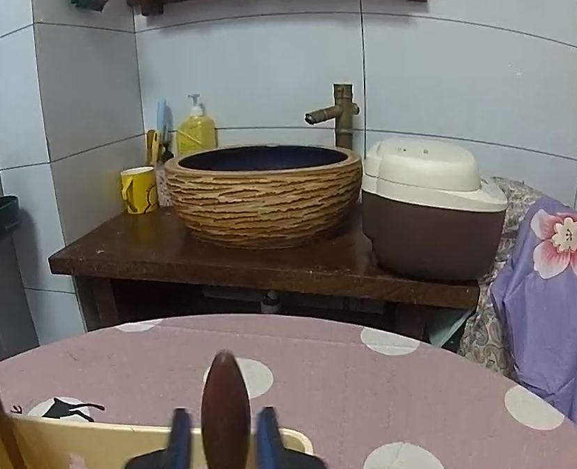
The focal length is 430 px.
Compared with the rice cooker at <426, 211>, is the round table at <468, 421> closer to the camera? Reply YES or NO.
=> YES.
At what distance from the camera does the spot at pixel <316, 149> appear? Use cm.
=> 96.4 cm.
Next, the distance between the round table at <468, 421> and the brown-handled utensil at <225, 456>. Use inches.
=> 13.0 in.
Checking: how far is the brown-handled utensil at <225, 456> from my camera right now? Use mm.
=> 106 mm.
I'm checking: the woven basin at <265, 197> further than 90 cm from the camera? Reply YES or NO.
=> NO.
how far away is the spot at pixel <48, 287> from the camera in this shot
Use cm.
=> 87.6 cm.
